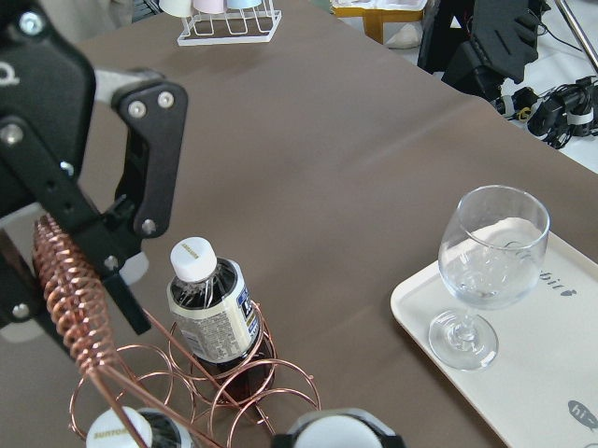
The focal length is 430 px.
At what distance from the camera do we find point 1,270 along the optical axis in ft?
0.46

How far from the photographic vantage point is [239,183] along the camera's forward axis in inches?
26.36

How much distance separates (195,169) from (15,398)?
15.42 inches

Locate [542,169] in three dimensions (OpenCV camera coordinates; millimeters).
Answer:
(338, -74, 601)

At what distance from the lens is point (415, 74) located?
801 mm

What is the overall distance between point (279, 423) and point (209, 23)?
3.111 ft

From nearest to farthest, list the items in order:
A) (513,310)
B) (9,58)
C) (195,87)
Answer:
(9,58), (513,310), (195,87)

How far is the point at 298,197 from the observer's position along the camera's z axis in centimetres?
63.2

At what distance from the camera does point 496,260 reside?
1.005ft

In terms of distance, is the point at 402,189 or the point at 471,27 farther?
the point at 471,27

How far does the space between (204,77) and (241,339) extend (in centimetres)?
69.6

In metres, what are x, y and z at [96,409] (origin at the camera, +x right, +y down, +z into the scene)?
(-0.218, 0.200, 0.462)

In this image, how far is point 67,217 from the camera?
14.1cm

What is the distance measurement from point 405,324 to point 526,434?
5.73 inches

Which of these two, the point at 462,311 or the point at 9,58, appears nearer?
the point at 9,58

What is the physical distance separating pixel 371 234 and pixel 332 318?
0.13m

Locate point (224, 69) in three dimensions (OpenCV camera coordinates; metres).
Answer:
(-0.159, -0.324, 0.913)

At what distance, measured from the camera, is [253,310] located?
0.35 metres

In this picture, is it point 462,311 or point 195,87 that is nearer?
point 462,311

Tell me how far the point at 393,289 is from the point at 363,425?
1.257 ft

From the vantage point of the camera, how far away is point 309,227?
0.59 metres

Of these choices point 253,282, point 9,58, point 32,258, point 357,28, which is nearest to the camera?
point 9,58

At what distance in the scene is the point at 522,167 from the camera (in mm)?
609
